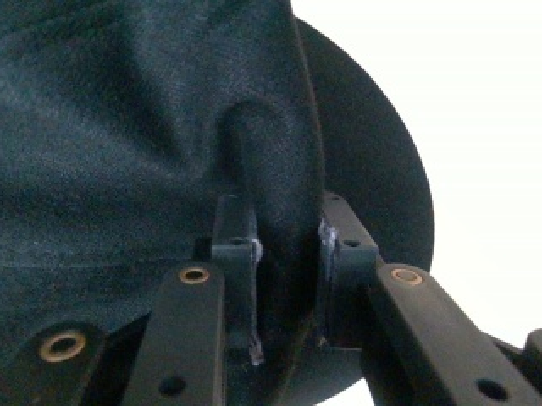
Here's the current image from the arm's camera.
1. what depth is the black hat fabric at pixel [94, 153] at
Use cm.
approx. 12.8 cm
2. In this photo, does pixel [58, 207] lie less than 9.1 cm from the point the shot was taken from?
no
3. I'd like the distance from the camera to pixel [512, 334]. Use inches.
approx. 6.5 in
